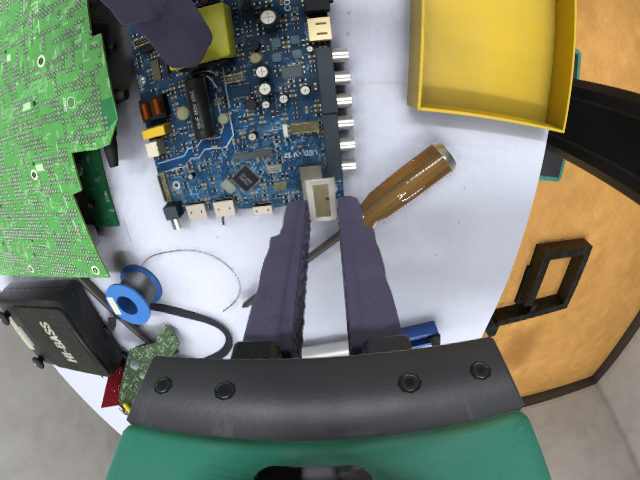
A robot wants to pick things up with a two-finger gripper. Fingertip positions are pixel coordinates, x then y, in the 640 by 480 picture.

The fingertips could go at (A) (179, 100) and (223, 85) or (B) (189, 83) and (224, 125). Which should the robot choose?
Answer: A

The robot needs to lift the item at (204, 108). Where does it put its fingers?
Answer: [[181, 107], [233, 101]]

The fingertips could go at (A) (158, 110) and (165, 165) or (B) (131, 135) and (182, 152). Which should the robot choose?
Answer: B

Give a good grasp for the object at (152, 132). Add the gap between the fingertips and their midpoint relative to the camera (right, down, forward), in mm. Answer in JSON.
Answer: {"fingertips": [[139, 148], [184, 123]], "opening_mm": 40, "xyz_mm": [-104, -67, 176]}

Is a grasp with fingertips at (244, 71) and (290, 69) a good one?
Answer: Yes

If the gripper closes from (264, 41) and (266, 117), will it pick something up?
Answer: Yes

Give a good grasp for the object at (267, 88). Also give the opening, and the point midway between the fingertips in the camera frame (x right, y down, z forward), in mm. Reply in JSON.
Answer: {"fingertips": [[241, 82], [293, 76]], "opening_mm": 31, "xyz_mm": [-30, -92, 160]}

